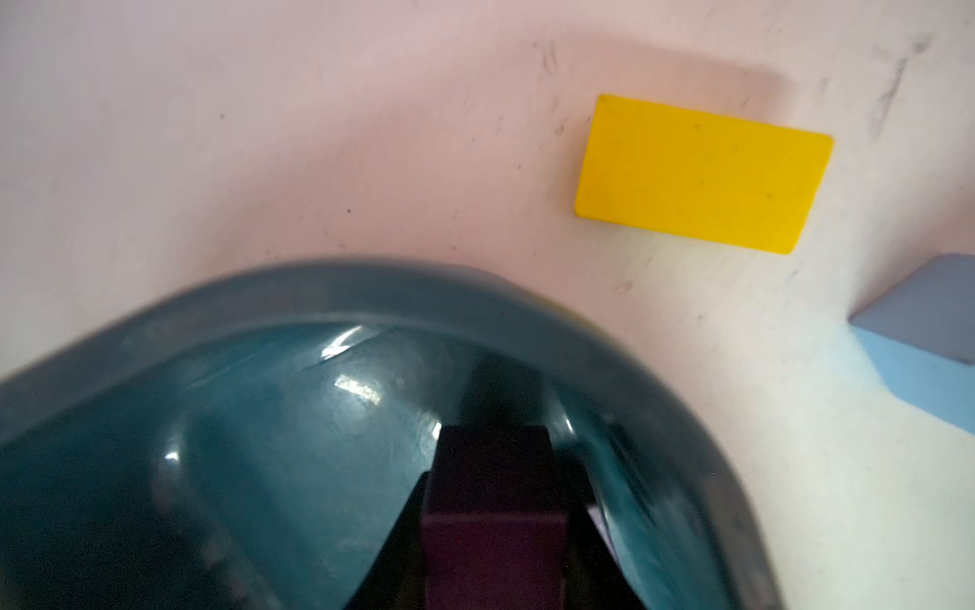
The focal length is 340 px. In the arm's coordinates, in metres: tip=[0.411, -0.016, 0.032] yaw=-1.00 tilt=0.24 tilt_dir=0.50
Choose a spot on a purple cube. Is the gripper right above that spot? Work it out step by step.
Purple cube: at (495, 515)
Where the gripper would land: (489, 492)
Error right in the image ≈ 0.001 m
Error up in the image ≈ 0.015 m (measured parallel to the ground, though from here the point appears below the landing spot)
Image right, in the arm's axes = (cos(yaw), sin(yaw)) = (cos(-1.00), sin(-1.00)) = (0.540, -0.841)
Image up, in the arm's axes = (-sin(yaw), cos(yaw)) = (0.841, 0.540)
Move = error right × image right + error up × image up = 0.001 × (0.540, -0.841) + 0.015 × (0.841, 0.540) = (0.013, 0.007) m
New position = tip + move = (0.411, -0.016) + (0.013, 0.007) = (0.424, -0.009) m
Distance to move = √(0.013² + 0.007²) = 0.015 m
Lined up (within 0.02 m)? 0.015 < 0.02, so yes
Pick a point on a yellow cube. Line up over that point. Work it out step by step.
Yellow cube: at (682, 172)
Where the gripper would land: (489, 492)
Error right in the image ≈ 0.043 m
Error up in the image ≈ 0.078 m
Image right, in the arm's axes = (cos(yaw), sin(yaw)) = (cos(-1.00), sin(-1.00)) = (0.540, -0.841)
Image up, in the arm's axes = (-sin(yaw), cos(yaw)) = (0.841, 0.540)
Move = error right × image right + error up × image up = 0.043 × (0.540, -0.841) + 0.078 × (0.841, 0.540) = (0.089, 0.006) m
New position = tip + move = (0.411, -0.016) + (0.089, 0.006) = (0.500, -0.010) m
Distance to move = √(0.089² + 0.006²) = 0.089 m
Lined up before the move (within 0.02 m)? 0.089 ≥ 0.02, so no
